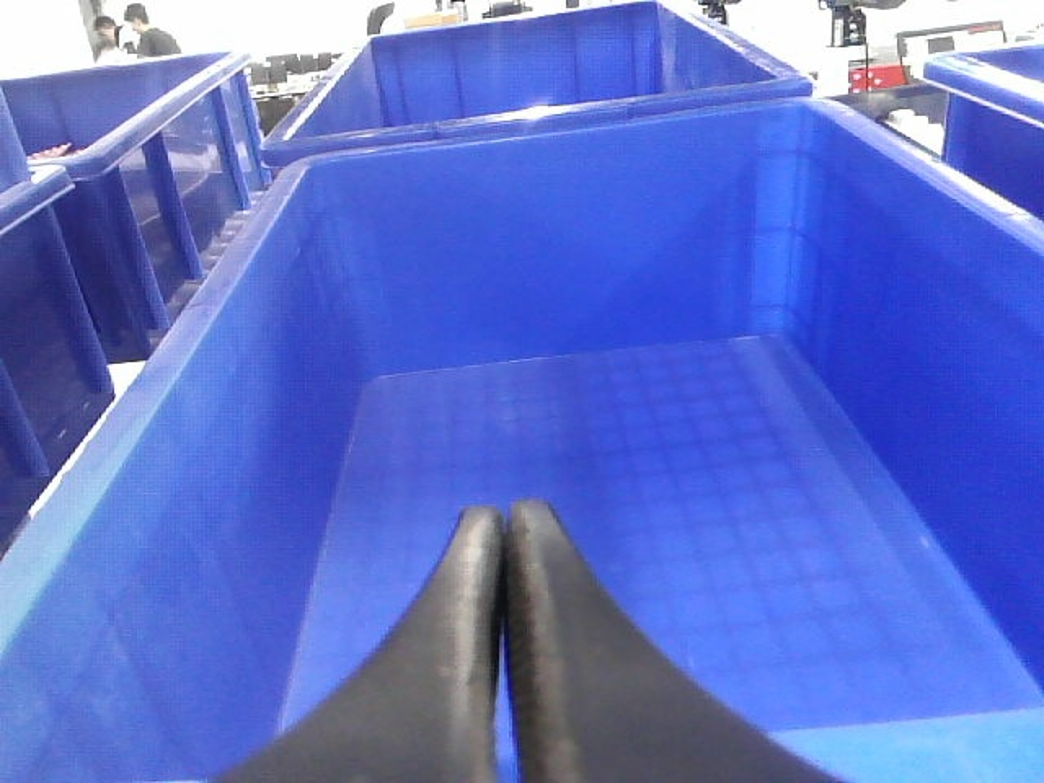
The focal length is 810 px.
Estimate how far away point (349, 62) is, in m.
0.831
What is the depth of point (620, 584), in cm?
39.1
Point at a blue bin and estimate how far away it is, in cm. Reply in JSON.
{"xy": [516, 74], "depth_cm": 93.7}
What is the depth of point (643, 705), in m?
0.070
